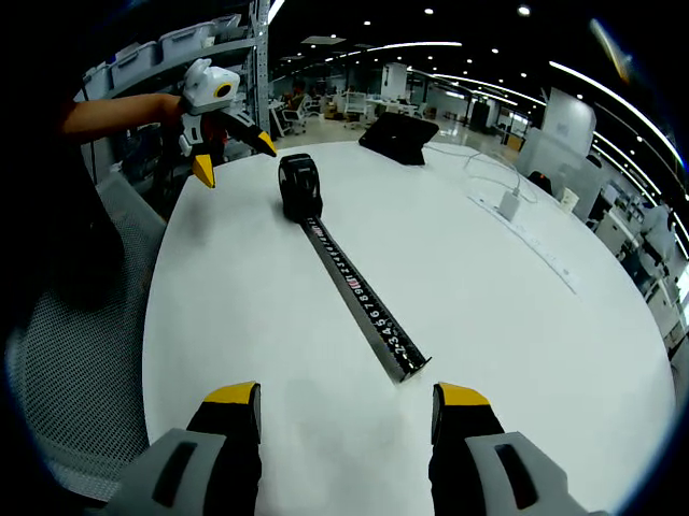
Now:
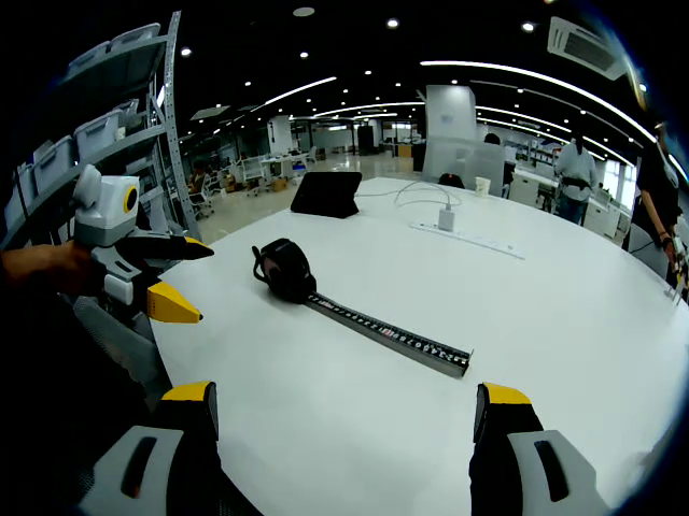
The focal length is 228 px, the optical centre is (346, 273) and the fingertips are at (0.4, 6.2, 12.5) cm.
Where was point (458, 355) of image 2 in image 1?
[410, 354]
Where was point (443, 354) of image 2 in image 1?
[394, 340]
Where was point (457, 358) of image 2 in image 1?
[406, 356]
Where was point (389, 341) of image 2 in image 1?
[349, 293]
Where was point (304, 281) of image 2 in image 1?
[309, 201]
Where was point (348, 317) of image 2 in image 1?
[328, 251]
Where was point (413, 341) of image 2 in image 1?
[373, 307]
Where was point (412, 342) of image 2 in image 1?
[371, 307]
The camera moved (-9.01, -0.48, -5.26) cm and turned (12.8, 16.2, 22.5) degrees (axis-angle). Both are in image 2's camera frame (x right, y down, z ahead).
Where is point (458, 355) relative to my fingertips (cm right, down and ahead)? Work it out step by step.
Match in image 1: (410, 354)
Lens distortion: too large to triangulate
Depth ~ 21.6 cm
Right of the camera ~ 12.2 cm
Down from the camera ~ 9.0 cm
Offset = (right, down, depth) - fingertips = (12.2, 9.0, 21.6) - (0.4, 6.2, 12.5) = (11.8, 2.8, 9.1) cm
Between the fingers? no
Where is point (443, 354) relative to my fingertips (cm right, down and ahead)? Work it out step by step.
Match in image 1: (394, 340)
Lens distortion: too large to triangulate
Depth ~ 22.4 cm
Right of the camera ~ 10.6 cm
Down from the camera ~ 8.9 cm
Offset = (right, down, depth) - fingertips = (10.6, 8.9, 22.4) - (0.4, 6.2, 12.5) = (10.2, 2.7, 9.9) cm
Between the fingers? no
